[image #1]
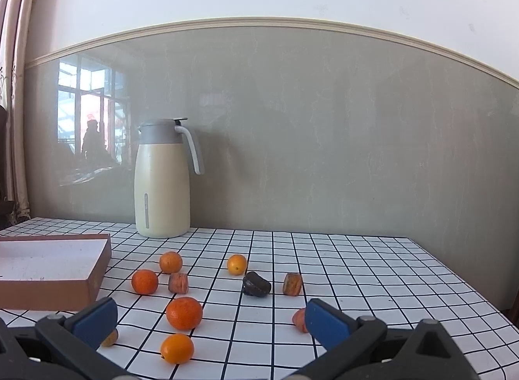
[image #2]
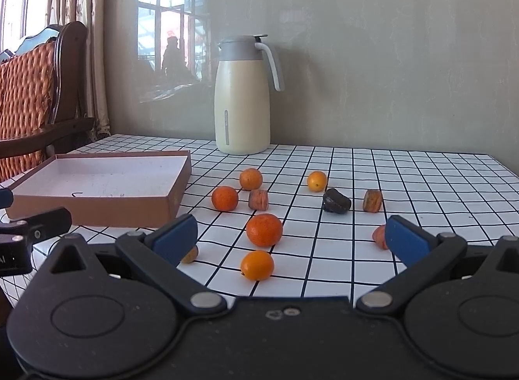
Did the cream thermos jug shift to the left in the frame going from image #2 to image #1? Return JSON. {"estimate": "yes"}
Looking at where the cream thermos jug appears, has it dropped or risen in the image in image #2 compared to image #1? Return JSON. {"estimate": "risen"}
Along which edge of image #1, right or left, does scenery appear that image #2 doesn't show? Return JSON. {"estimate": "right"}
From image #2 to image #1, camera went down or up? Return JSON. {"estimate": "up"}
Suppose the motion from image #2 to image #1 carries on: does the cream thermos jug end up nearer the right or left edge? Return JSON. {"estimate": "left"}
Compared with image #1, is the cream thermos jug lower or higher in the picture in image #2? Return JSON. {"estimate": "higher"}
